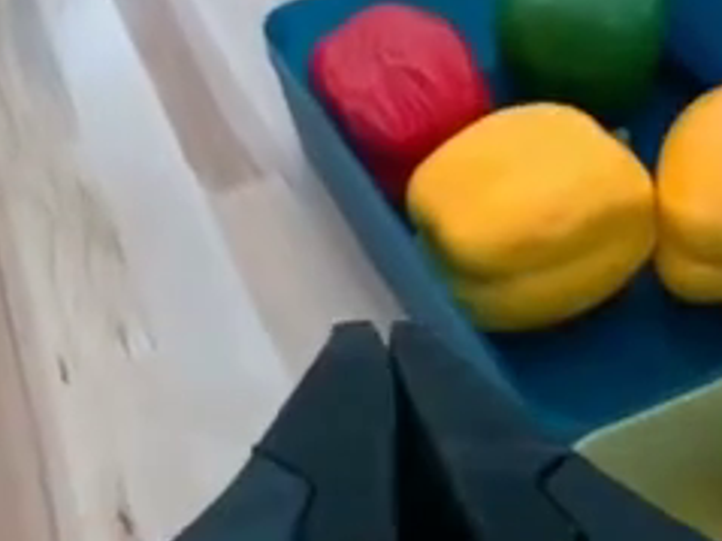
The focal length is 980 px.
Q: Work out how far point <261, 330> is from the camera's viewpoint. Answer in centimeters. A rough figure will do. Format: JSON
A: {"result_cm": 40}
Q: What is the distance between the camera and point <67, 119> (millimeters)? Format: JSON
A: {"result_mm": 508}
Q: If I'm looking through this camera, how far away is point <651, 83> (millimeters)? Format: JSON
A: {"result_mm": 434}
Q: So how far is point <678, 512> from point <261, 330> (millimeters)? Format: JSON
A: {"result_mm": 169}
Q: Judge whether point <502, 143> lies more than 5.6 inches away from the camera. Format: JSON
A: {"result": true}
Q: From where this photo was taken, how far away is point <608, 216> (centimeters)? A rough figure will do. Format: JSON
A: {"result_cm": 34}
